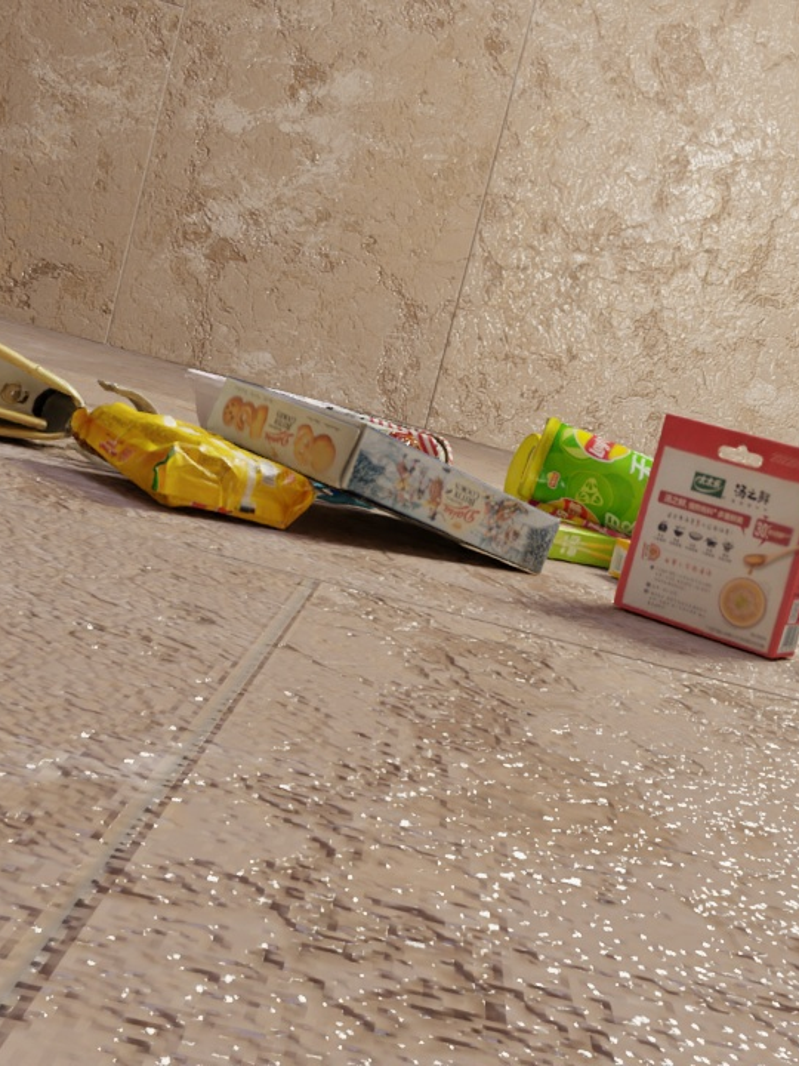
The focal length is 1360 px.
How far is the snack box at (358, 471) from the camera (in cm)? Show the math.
Endpoints: (190, 383), (551, 542)
Physical size ~ 26.8 cm
Size in the image = sqrt((551 - 190)**2 + (542 - 383)**2) = 394 px
Depth = focal length * physical size / size in the image = 1360 * 26.8 / 394 = 92.5 cm
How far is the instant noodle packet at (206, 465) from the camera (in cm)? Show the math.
Endpoints: (72, 416), (299, 517)
Physical size ~ 14.8 cm
Size in the image = sqrt((299 - 72)**2 + (517 - 416)**2) = 248 px
Depth = focal length * physical size / size in the image = 1360 * 14.8 / 248 = 81.2 cm
